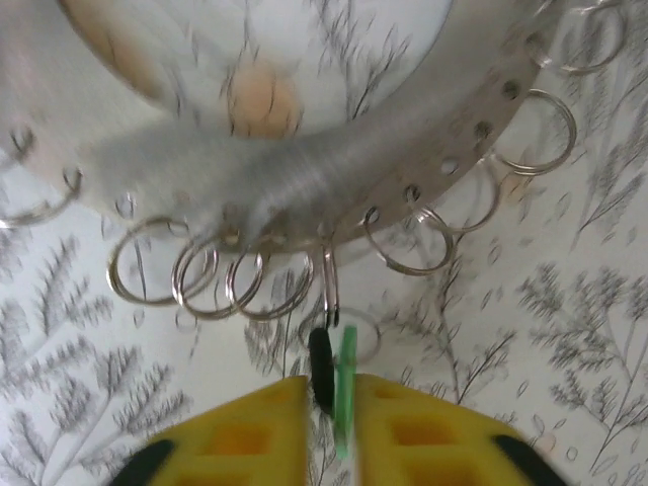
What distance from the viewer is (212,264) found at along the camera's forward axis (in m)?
0.099

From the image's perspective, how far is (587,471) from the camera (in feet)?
0.478

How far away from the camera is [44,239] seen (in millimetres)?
91

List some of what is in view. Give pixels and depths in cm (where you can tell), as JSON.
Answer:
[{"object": "green key", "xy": [345, 390], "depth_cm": 9.2}, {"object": "big keyring", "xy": [304, 172]}, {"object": "small split ring", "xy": [331, 278]}]

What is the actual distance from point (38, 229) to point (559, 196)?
134mm

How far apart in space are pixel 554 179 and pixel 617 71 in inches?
1.22

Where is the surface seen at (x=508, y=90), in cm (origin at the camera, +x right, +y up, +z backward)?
(4.6, 3.8, -9.9)

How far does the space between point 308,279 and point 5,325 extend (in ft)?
0.245

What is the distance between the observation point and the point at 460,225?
108 mm

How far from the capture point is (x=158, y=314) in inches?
3.97

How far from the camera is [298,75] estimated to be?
0.295 feet

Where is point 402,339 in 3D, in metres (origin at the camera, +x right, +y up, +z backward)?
(0.022, -0.028, -0.115)

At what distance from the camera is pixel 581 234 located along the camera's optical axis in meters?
0.115

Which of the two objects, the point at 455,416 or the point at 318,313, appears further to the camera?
the point at 318,313

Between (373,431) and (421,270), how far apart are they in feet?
0.177

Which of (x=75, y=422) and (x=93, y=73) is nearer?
(x=93, y=73)

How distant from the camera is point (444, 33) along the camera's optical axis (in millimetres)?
93

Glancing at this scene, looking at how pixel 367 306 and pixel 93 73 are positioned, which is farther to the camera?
pixel 367 306
